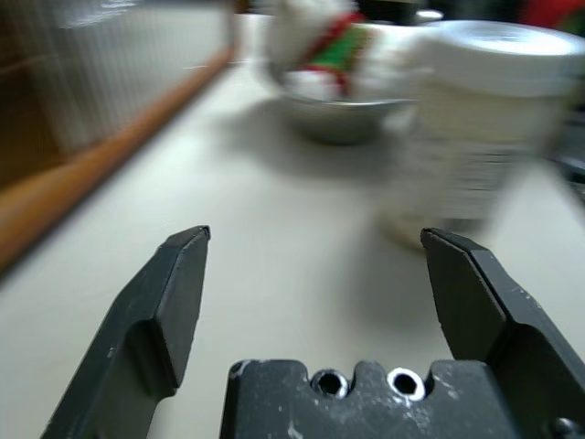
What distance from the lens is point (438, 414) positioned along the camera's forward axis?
0.181 feet

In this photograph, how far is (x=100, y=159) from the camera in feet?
0.662

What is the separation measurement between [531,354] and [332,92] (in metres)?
0.198

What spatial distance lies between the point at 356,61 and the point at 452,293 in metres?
0.187

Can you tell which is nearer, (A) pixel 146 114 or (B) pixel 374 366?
(B) pixel 374 366

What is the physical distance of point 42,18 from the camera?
162 millimetres

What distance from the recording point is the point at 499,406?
5.5 centimetres

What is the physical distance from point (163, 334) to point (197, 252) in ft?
0.089

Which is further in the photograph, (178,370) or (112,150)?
(112,150)

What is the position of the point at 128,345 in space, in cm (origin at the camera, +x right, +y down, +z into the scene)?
(-2.8, 2.1, 6.0)

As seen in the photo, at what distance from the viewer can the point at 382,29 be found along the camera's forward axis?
0.774 feet

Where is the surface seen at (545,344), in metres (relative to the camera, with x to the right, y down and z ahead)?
(0.045, 0.022, 0.063)

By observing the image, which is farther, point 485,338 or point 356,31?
point 356,31

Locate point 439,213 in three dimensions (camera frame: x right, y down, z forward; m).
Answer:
(0.062, -0.003, 0.154)

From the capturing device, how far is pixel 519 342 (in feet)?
0.224

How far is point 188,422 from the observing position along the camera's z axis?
0.087 meters

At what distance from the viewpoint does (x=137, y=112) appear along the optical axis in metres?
0.248

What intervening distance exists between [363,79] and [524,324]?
7.84 inches

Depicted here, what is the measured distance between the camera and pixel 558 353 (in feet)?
0.200

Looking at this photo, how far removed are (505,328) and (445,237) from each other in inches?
1.42

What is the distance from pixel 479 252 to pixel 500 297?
1.6 centimetres
